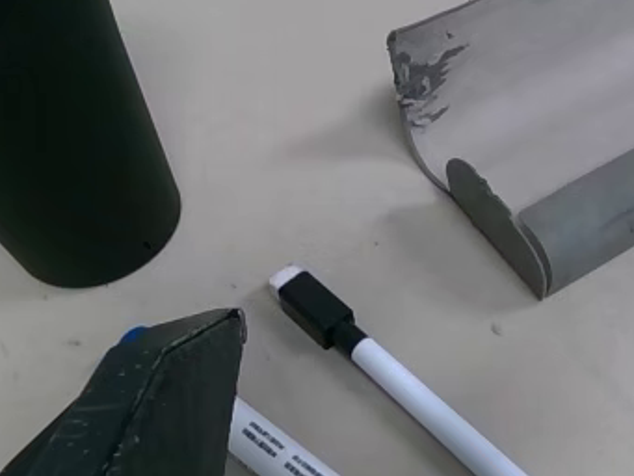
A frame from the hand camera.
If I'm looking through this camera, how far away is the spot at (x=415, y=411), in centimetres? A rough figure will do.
Its depth is about 20 centimetres.

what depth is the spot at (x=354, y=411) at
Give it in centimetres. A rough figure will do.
21 centimetres, roughly.

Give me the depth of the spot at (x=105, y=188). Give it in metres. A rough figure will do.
I'd estimate 0.23 metres.

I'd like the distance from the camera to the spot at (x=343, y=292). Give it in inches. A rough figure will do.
The camera is 9 inches from the spot at (x=343, y=292).

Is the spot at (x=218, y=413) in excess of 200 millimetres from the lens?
Nope.

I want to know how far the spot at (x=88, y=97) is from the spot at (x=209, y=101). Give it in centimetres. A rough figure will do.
Estimated: 10 centimetres.

